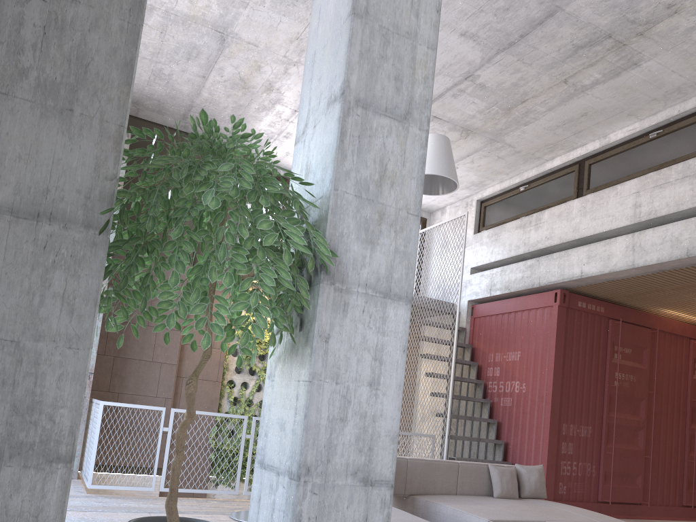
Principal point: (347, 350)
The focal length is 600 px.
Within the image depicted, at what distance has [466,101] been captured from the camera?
7.34m

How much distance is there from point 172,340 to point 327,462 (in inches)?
278

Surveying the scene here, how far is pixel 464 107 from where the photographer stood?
24.6 ft

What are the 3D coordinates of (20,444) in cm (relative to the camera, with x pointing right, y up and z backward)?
(-96, -27, -174)

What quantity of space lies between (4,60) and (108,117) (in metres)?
0.31

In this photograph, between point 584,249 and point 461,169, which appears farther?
point 461,169

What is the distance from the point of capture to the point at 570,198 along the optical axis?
27.2 feet

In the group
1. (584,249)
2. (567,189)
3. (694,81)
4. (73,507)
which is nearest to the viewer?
(73,507)

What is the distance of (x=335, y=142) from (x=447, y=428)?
21.0 ft

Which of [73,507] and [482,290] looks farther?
[482,290]

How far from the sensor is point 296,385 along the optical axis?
2.28 meters

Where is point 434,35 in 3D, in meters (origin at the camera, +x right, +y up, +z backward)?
(0.36, 1.33, -2.51)

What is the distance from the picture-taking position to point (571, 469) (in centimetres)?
823

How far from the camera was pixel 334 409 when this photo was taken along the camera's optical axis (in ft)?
7.25

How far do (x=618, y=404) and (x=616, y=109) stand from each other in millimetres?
4065

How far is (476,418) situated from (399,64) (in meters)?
6.82

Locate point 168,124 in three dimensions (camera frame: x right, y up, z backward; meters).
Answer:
(-2.66, 3.36, -8.85)

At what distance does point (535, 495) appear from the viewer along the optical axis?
6.31m

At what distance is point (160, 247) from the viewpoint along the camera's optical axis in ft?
6.88

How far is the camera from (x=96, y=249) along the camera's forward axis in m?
1.86

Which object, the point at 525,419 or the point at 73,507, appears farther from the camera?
the point at 525,419

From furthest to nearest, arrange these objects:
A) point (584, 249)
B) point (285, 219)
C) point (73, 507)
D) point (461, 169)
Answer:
point (461, 169) > point (584, 249) > point (73, 507) > point (285, 219)

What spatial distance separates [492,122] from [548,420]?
4.02m
